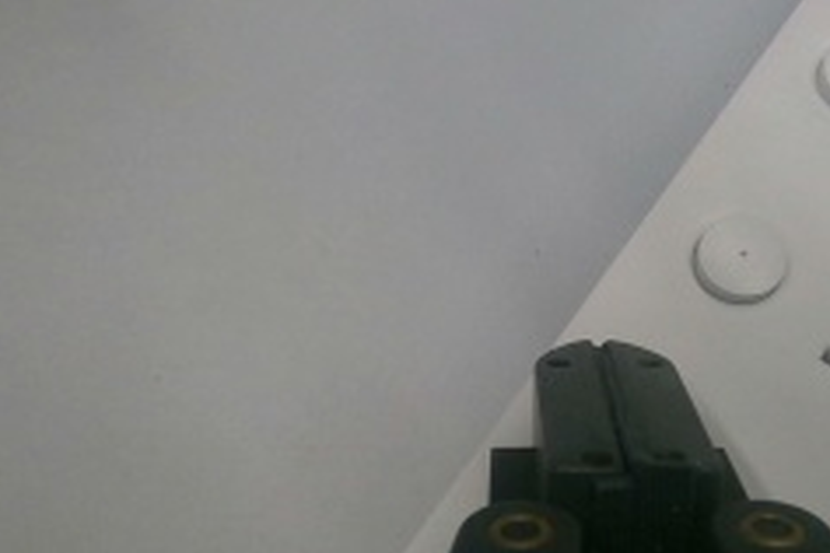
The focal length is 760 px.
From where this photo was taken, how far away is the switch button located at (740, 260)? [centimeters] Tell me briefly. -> The camera is separated from the switch button located at (740, 260) by 12.0 cm.
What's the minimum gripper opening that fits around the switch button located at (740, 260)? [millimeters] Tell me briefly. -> Edge to edge, the switch button located at (740, 260) spans 14 mm.
